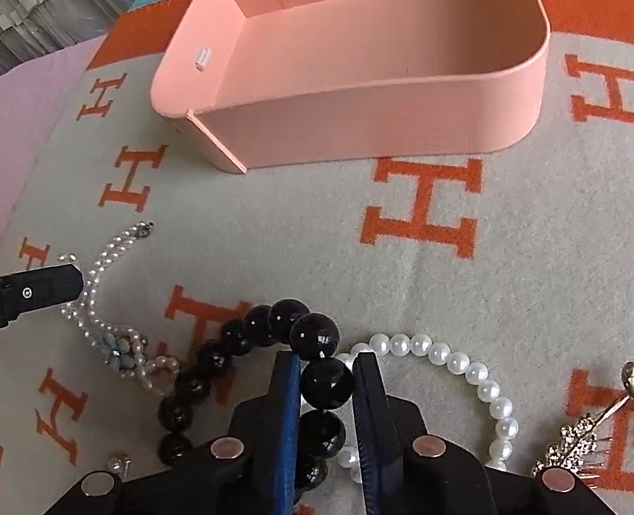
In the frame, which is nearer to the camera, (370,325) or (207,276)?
(370,325)

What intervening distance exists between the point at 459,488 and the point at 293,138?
0.137 m

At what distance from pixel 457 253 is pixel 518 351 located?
0.138ft

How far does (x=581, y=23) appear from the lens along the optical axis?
162 millimetres

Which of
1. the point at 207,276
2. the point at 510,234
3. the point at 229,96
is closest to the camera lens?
the point at 510,234

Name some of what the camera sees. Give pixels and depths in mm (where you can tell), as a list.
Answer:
- black bead bracelet (250, 377)
- big pearl necklace (470, 377)
- pink box (374, 53): 192 mm

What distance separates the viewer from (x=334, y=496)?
0.132 meters

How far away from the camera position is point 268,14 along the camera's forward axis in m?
0.236

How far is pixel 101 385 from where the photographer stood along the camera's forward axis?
0.185 metres

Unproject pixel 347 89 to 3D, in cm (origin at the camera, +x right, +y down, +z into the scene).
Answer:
(1.0, -5.4, 12.9)

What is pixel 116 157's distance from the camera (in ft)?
0.798

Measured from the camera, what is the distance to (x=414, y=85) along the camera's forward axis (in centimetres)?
12.3

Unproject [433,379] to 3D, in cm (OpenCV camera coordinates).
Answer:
(3.9, 4.1, 13.5)

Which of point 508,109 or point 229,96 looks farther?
point 229,96

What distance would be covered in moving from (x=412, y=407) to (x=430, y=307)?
0.059m

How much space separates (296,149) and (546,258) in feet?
0.348

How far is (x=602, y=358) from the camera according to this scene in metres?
0.116

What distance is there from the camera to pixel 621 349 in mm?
114
